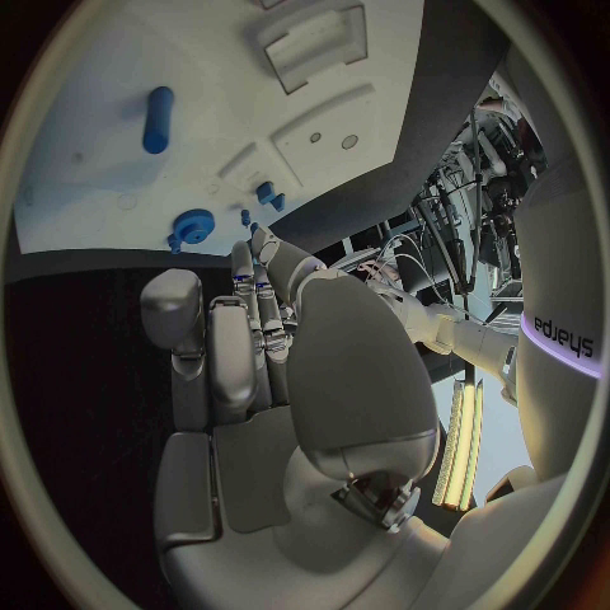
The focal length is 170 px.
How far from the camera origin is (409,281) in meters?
1.268

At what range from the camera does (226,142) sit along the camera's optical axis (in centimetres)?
12.6

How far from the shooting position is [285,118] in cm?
12.6

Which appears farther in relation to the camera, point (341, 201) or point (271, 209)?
point (341, 201)

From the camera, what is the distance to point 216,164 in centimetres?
14.3

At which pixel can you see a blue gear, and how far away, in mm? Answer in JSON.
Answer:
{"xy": [193, 229], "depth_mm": 196}

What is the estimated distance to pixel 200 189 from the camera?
0.534 feet

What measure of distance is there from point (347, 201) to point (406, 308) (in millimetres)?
229

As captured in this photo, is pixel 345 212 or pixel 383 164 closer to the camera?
pixel 383 164

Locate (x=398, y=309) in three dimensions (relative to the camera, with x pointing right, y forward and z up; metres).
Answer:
(0.203, 0.317, -0.008)

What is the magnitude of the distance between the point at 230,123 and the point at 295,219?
0.818 ft

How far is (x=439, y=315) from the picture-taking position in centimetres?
37.4

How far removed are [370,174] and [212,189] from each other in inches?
10.71

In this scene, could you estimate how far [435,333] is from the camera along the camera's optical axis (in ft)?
1.244

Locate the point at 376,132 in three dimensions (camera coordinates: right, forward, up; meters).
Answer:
(0.101, 0.167, 0.181)

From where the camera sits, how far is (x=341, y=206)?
1.216ft

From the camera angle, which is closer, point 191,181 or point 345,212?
point 191,181

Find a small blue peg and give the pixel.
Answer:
(159, 117)

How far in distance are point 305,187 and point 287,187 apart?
0.034m
